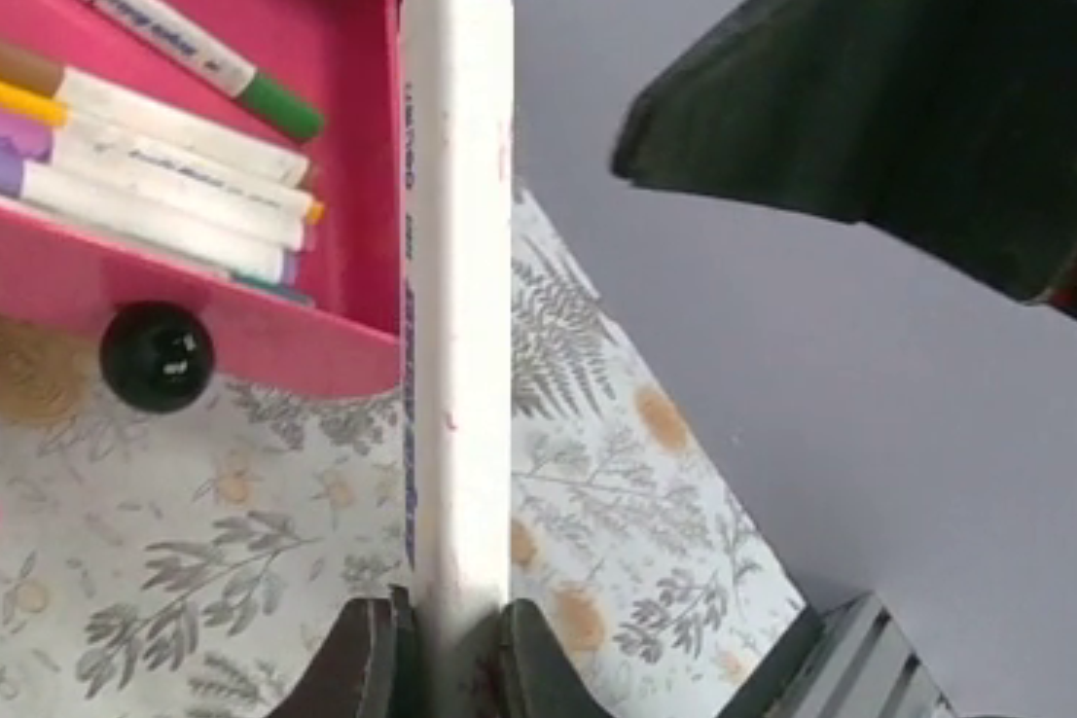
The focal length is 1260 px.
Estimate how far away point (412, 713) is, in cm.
10.4
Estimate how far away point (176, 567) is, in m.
0.376
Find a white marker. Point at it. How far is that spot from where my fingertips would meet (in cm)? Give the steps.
Where the fingertips would meet: pixel (451, 612), depth ~ 14.9 cm
White marker: pixel (459, 10), depth ~ 14.1 cm
Forward = object depth - fingertip depth = 14.1 - 14.9 = -0.8 cm
Right of the fingertips ~ 0.1 cm
Down from the fingertips ~ -6.8 cm
Straight-line distance = sqrt(forward**2 + right**2 + down**2) = sqrt((-0.8)**2 + 0.1**2 + (-6.8)**2) = 6.8 cm
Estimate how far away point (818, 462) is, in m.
0.725
